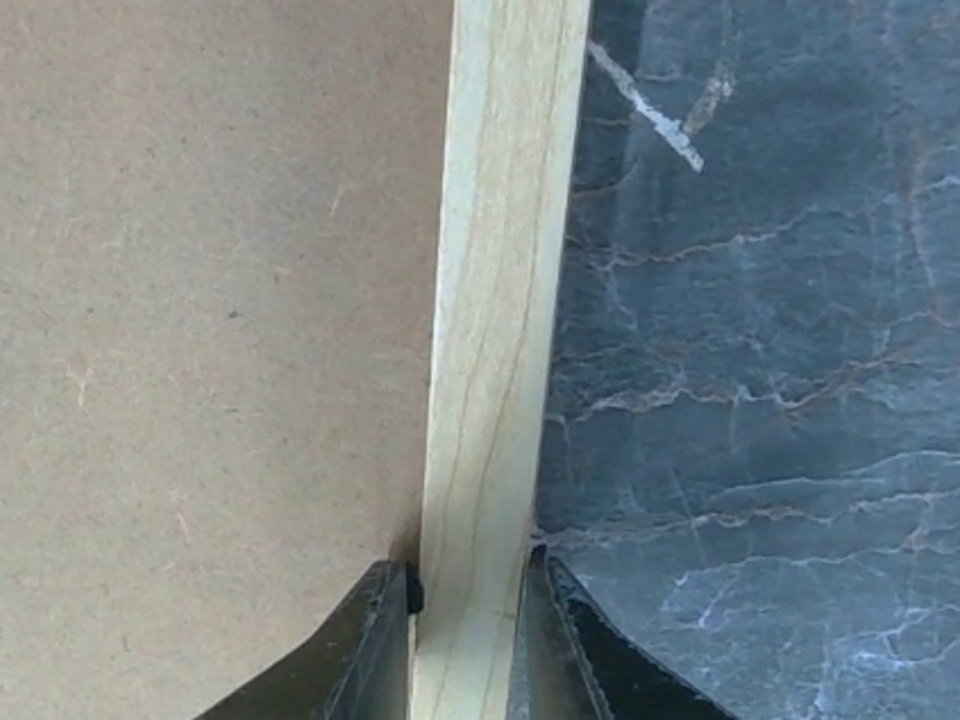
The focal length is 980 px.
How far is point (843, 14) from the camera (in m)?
0.117
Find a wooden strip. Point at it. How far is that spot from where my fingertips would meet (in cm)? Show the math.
Where the fingertips would meet: at (467, 577), depth ≈ 15.0 cm
Wooden strip: at (520, 169), depth ≈ 12.2 cm
Ahead = object depth - fingertip depth = 12.2 - 15.0 = -2.8 cm
Right of the fingertips ≈ 0.7 cm
Down from the fingertips ≈ -5.4 cm
Straight-line distance = √(ahead² + right² + down²) = √((-2.8)² + 0.7² + (-5.4)²) = 6.1 cm
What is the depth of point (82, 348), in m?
0.143
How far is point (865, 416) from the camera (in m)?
0.140
